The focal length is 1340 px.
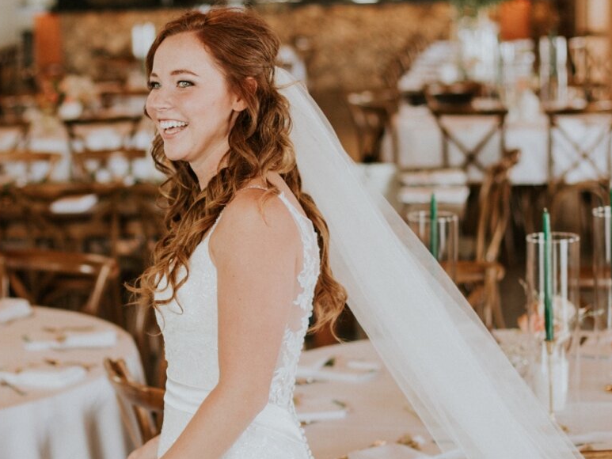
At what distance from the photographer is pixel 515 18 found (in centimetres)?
1496

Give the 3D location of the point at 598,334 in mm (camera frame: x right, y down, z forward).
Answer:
(710, 255, 3304)

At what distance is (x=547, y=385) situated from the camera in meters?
2.98

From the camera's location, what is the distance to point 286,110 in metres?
2.02

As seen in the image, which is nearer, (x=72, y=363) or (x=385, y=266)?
(x=385, y=266)

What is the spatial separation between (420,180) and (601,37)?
17.4ft

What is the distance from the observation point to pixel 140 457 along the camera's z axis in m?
2.24

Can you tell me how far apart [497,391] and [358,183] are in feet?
1.50

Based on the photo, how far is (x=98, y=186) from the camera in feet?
20.0

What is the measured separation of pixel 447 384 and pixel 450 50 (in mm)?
10740

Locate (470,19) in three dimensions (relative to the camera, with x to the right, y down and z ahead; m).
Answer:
(1.19, -1.52, 9.74)

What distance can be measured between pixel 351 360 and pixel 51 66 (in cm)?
1165

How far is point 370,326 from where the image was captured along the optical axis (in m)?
2.32

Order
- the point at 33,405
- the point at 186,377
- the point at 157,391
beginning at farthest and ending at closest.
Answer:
the point at 33,405 > the point at 157,391 > the point at 186,377

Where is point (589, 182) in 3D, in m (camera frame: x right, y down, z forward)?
(1.51, -0.25, 7.25)

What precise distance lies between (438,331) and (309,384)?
1041mm

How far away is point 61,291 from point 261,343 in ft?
12.1

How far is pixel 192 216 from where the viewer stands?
6.57ft

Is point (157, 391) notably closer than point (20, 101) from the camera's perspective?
Yes

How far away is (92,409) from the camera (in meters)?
3.34

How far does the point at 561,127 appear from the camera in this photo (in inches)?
302

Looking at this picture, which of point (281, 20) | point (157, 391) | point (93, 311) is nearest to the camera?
point (157, 391)

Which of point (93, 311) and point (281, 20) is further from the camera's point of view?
point (281, 20)
